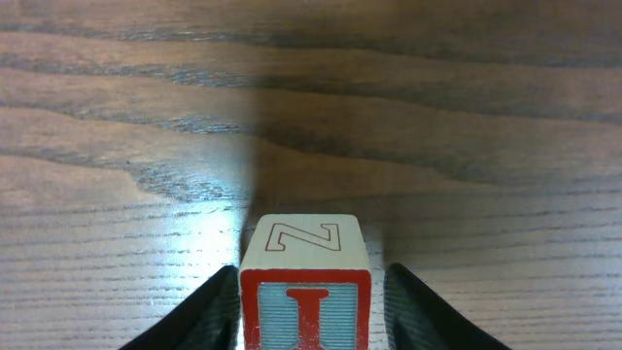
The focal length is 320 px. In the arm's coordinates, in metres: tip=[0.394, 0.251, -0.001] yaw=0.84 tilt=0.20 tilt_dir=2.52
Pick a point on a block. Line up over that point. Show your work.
Block: at (305, 271)
Going straight down, the gripper lands at: (307, 289)
Error right in the image ≈ 0.000 m
Error up in the image ≈ 0.019 m
Image right, in the arm's axes = (cos(yaw), sin(yaw)) = (cos(0.84), sin(0.84)) = (0.667, 0.745)
Image up, in the arm's axes = (-sin(yaw), cos(yaw)) = (-0.745, 0.667)
Move = error right × image right + error up × image up = 0.000 × (0.667, 0.745) + 0.019 × (-0.745, 0.667) = (-0.014, 0.013) m
Goal = tip + move = (0.394, 0.251) + (-0.014, 0.013) = (0.380, 0.264) m
Length of the move = √((-0.014)² + 0.013²) = 0.019 m
Already lined up (within 0.02 m)? 0.019 < 0.02, so yes
